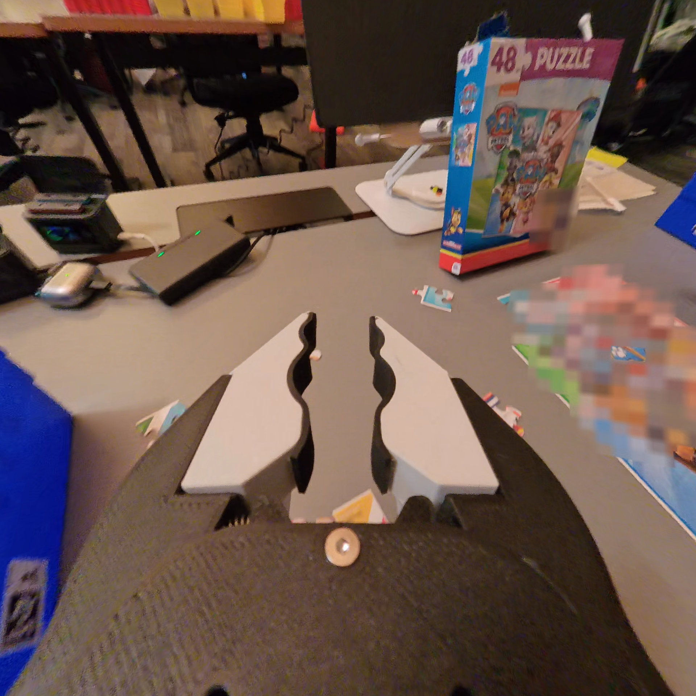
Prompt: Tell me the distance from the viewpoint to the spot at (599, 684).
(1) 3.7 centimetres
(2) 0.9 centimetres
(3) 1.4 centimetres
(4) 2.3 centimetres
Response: 1

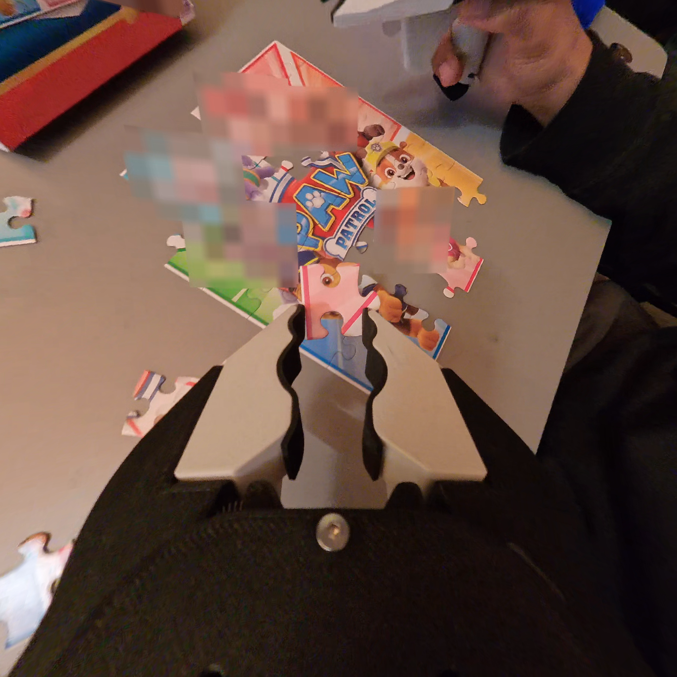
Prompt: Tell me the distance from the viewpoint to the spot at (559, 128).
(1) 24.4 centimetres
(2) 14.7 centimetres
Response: 1

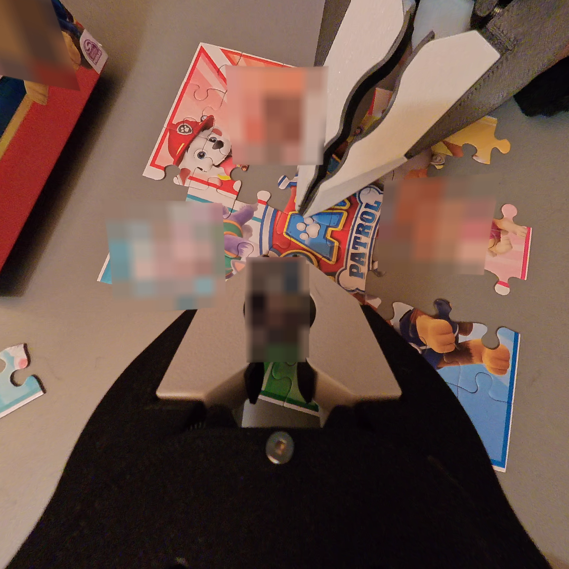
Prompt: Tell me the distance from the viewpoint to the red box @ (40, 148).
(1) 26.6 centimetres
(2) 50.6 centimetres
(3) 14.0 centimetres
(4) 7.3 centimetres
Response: 3

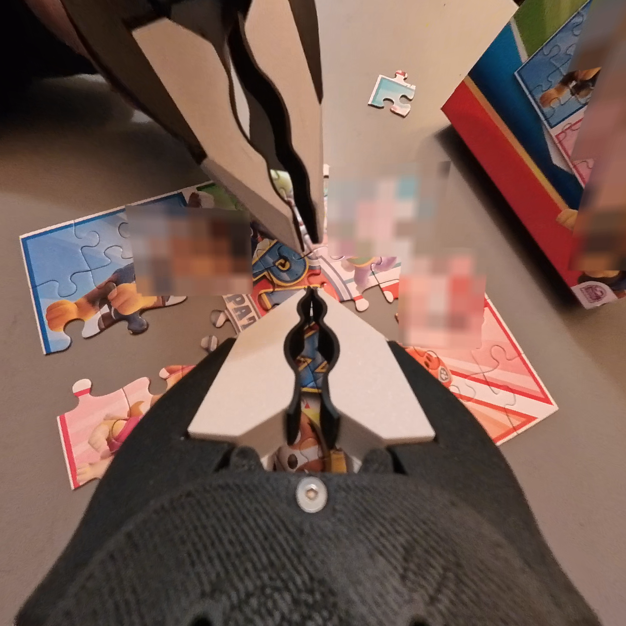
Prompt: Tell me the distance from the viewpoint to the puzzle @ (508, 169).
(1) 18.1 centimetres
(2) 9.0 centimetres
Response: 1

